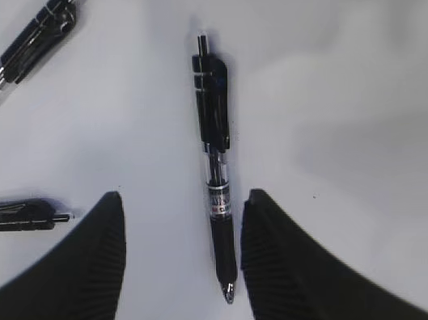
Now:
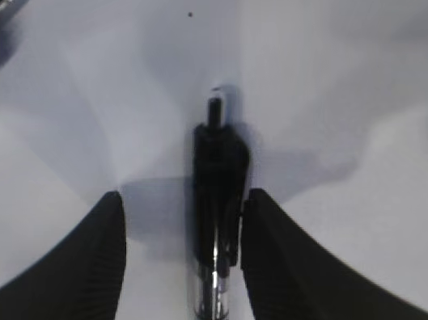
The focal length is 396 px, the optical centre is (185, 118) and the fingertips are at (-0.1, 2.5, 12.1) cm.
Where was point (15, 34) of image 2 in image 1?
[86, 11]
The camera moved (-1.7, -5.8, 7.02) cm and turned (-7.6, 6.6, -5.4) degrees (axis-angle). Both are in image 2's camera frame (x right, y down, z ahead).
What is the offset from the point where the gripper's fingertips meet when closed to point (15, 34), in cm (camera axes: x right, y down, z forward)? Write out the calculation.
Match in image 1: (86, 11)
Lens distortion: small
Corrected for the turn = (86, 11) rotated by (7.6, -6.6, 5.4) degrees = (44, -65)
Disparity in y = -65 - 34 = -99 px
Pixels from centre = -65 - 118 = -183 px
Depth = (focal length * move down - pixels from centre * move ahead) / disparity = (396 * (-5.8) - (-183) * 7.02) / (-99) = (-2296.8 - (-1284.66)) / (-99) = -1012.14 / (-99) = 10.2 cm
Right of the camera = (x - centre x) * depth / focal length = (15 - 185) * 10.2 / 396 = -4.4 cm
Down from the camera = (y - centre y) * depth / focal length = (34 - 118) * 10.2 / 396 = -2.2 cm
From the fingertips = (right, down, depth) - fingertips = (-4.4, -2.2, 10.2) - (-0.1, 2.5, 12.1) = (-4.3, -4.7, -1.9) cm
Is that point where the fingertips would close? no
